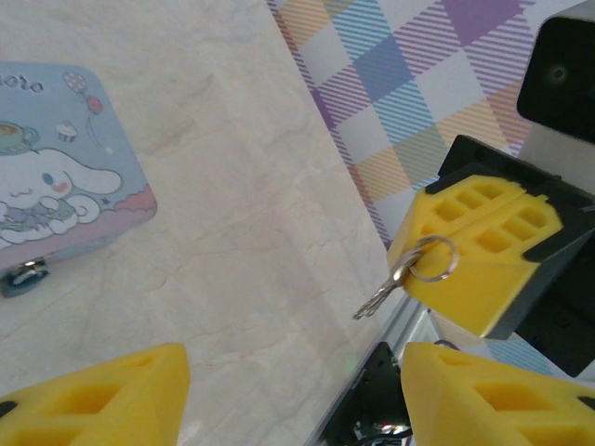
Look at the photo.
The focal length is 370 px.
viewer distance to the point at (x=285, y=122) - 59.7 centimetres
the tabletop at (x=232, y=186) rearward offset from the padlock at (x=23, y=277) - 22.2 centimetres
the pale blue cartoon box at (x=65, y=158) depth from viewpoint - 24.6 centimetres
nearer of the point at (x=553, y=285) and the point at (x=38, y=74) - the point at (x=553, y=285)
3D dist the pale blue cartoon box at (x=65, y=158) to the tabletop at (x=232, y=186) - 22.8 centimetres
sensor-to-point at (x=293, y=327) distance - 45.7 centimetres
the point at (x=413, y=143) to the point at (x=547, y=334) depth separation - 52.2 centimetres
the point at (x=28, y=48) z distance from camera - 32.8 centimetres
